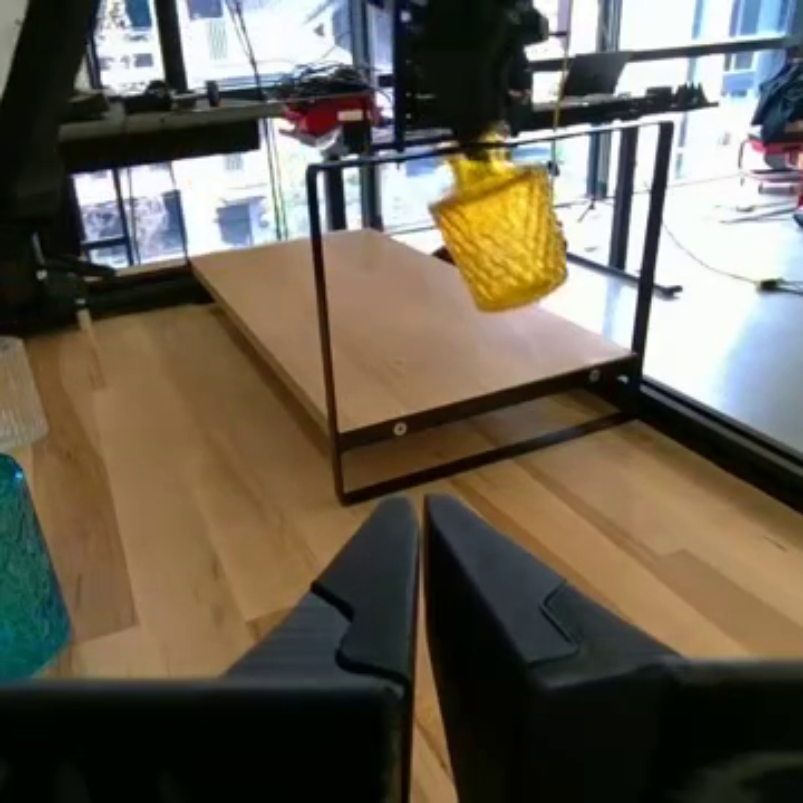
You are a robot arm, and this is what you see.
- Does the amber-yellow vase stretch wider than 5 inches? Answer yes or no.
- No
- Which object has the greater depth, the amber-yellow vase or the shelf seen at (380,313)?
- That would be the shelf.
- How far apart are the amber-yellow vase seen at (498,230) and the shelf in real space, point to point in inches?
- Just about 5.1 inches.
